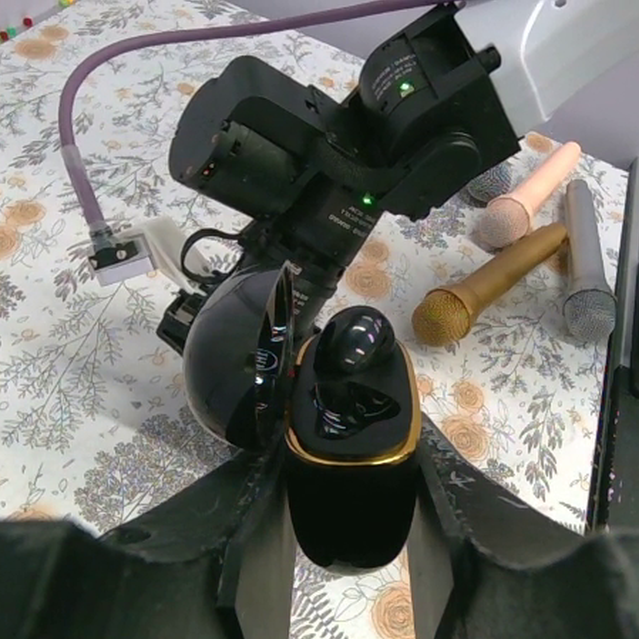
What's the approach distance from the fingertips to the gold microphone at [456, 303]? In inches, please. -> roughly 10.7 inches
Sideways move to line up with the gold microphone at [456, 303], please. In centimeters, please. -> right by 8.1 centimeters
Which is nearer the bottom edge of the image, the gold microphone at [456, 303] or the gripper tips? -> the gripper tips
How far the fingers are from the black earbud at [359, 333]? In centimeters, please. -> roughly 4.1 centimeters
